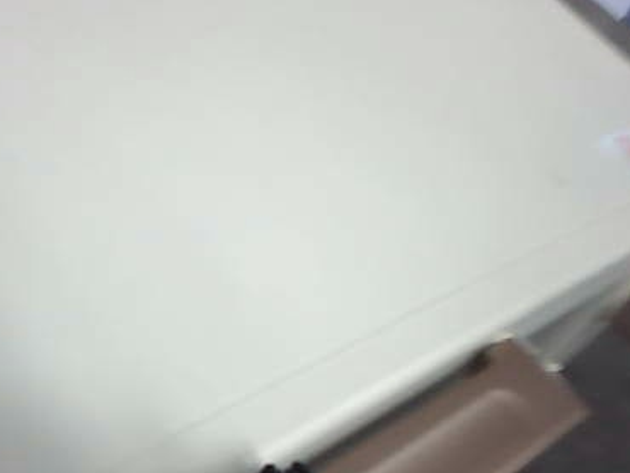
**Question:** What's the camera depth reading for pixel [336, 240]?
**Answer:** 182 millimetres

**Question:** Which of pixel [281, 383] and pixel [610, 303] is the camera farther from?
**Answer:** Pixel [610, 303]

**Question:** From the camera, how far is pixel [22, 364]?
**Answer:** 136 millimetres

**Question:** At what distance from the camera does pixel [113, 436] appear?
**Answer:** 132 millimetres

**Question:** Give the depth of pixel [629, 286] relative to the camera.
**Answer:** 283 millimetres

